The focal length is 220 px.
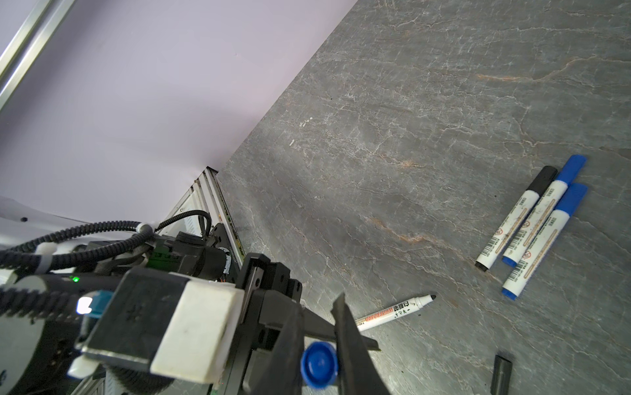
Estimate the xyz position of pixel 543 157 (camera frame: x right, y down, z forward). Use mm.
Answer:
(274, -37, 270)

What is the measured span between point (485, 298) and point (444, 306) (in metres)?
0.045

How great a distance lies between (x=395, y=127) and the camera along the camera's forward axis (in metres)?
0.391

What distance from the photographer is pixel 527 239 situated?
242 millimetres

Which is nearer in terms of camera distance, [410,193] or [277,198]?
[410,193]

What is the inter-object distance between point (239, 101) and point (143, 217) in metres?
0.443

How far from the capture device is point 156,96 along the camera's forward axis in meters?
0.515

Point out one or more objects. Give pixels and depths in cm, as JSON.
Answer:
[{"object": "loose black cap", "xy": [501, 375], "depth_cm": 21.9}, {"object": "uncapped pen", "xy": [395, 313], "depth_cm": 28.1}]

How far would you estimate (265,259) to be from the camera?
0.181 m

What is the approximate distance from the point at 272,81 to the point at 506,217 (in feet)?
1.960

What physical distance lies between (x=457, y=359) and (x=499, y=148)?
0.823 ft

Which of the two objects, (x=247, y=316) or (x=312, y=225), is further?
(x=312, y=225)

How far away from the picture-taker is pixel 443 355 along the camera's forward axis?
25.4cm

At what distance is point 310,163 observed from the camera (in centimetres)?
46.7

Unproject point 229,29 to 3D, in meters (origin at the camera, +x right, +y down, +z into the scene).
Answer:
(-0.210, -0.348, 0.512)

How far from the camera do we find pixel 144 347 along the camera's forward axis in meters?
0.080

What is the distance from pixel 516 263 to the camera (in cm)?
24.3

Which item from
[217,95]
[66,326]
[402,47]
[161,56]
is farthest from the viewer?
[217,95]
